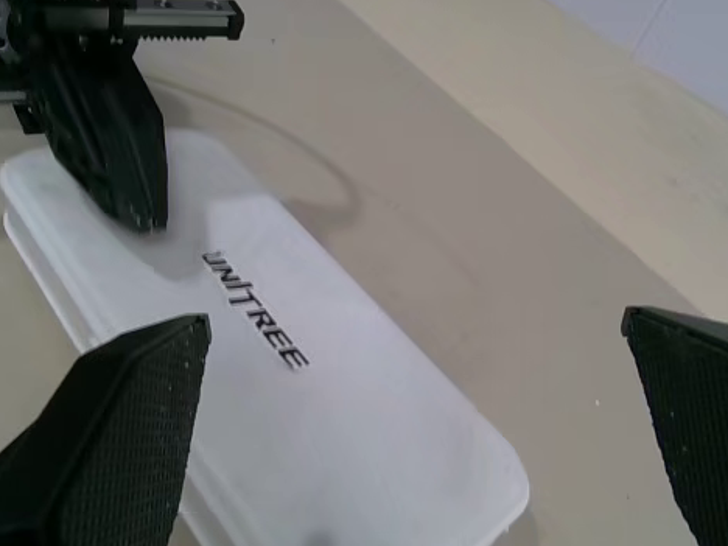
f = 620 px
How far is the surface at [154, 145] away from the surface at [147, 344] in centimeters? Reply in plain English.
Answer: Best guess: 15.0cm.
How far does the surface at [154, 145] lie from the point of view of this shot in centimeters? Reply in plain English.
Answer: It's 21.4cm away.
Determine whether the surface at [249, 259] or the surface at [147, 344] is closer to the camera. Reply in plain English.
Answer: It's the surface at [147, 344].
